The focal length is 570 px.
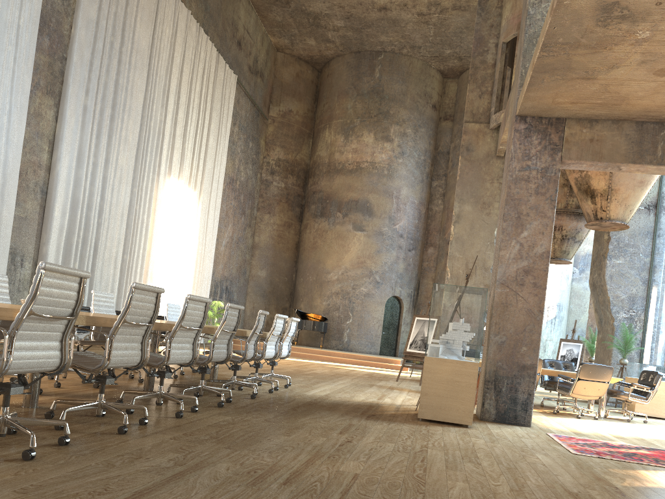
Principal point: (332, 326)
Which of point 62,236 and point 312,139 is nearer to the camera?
point 62,236

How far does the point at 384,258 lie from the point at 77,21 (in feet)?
42.2

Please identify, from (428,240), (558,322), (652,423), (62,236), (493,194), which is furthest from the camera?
(428,240)

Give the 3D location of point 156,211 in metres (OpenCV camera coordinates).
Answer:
(-4.35, -2.85, 14.14)

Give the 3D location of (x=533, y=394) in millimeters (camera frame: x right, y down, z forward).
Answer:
(2471, 835, 7015)

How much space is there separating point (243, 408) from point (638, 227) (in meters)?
11.1

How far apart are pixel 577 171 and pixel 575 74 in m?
5.77

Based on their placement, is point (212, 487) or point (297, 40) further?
point (297, 40)

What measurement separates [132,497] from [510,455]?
331cm

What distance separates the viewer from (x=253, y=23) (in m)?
19.5

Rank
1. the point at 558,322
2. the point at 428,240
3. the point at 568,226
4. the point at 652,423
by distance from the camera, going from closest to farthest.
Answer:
the point at 652,423, the point at 568,226, the point at 558,322, the point at 428,240

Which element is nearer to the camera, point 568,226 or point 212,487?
point 212,487

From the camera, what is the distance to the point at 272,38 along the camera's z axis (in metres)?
21.3

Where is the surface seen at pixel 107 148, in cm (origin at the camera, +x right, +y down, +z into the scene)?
(-471, -373, 1194)

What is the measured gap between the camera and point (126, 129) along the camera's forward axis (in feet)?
41.1

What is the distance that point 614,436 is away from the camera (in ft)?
23.4

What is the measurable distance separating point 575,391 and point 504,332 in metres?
2.67

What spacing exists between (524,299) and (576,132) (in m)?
2.15

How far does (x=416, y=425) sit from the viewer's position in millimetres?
5930

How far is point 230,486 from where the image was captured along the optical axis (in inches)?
114

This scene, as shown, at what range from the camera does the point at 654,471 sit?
4888mm

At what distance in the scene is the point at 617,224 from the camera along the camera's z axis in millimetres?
11157

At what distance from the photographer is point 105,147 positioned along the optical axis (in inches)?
469
